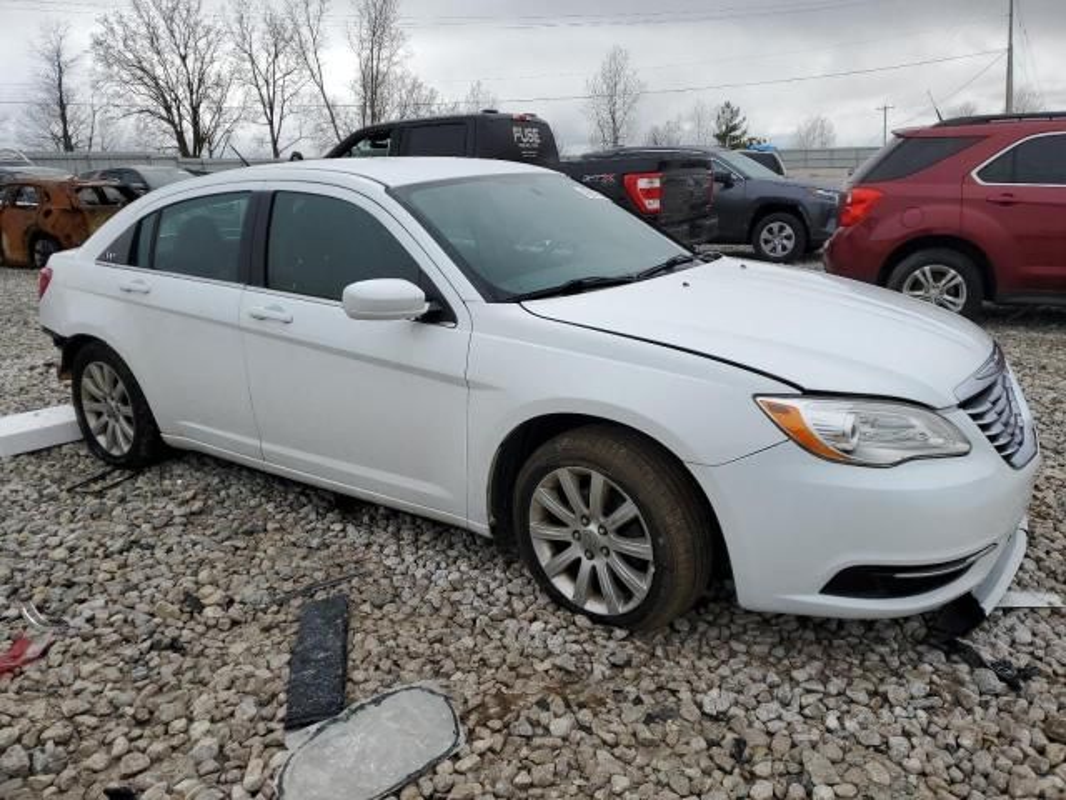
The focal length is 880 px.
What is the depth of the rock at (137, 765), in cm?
250.6
